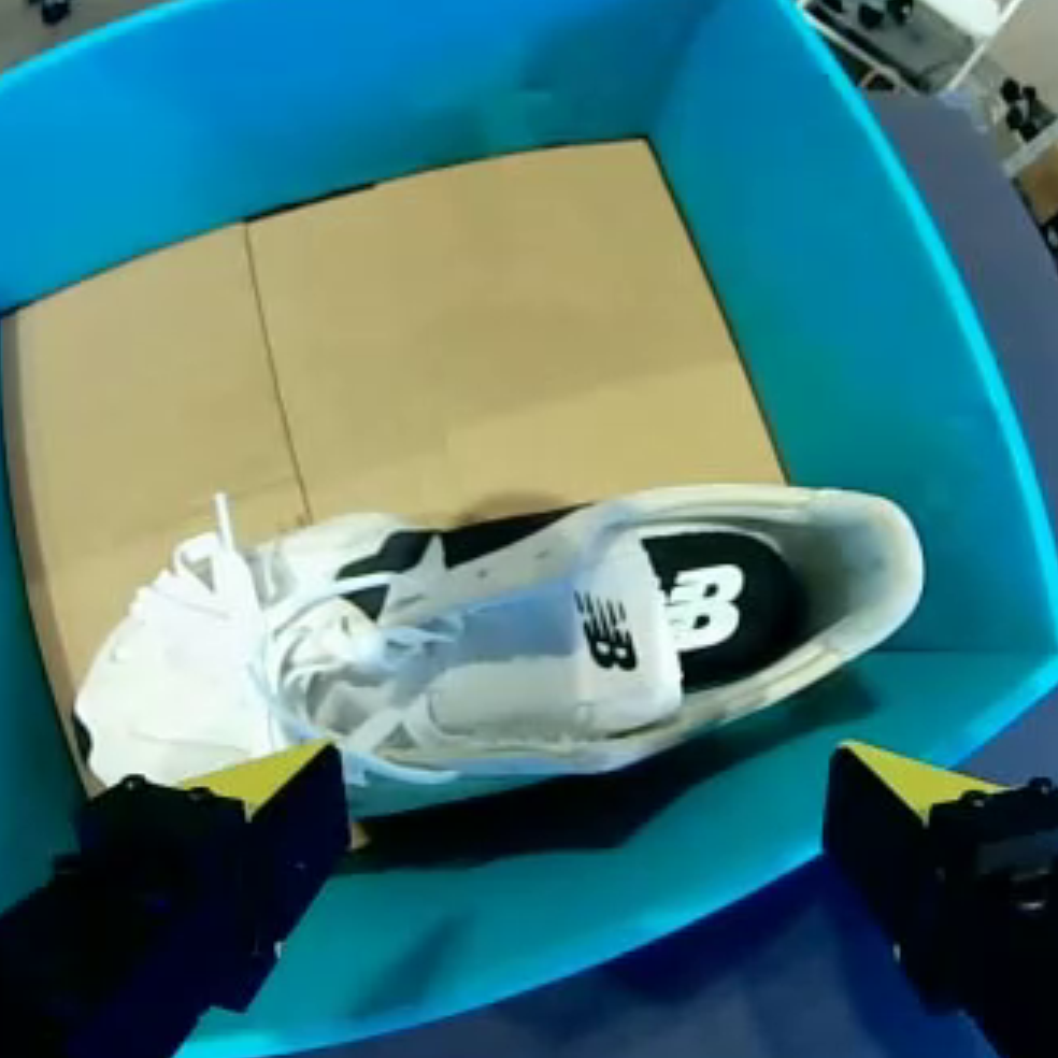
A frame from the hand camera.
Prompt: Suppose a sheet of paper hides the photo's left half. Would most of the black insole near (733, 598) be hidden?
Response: no

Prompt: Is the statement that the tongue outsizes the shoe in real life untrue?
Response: yes

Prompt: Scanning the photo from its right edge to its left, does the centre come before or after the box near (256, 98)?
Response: before

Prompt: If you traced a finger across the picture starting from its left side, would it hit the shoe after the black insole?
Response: no

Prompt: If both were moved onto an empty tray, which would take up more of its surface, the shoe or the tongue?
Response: the shoe

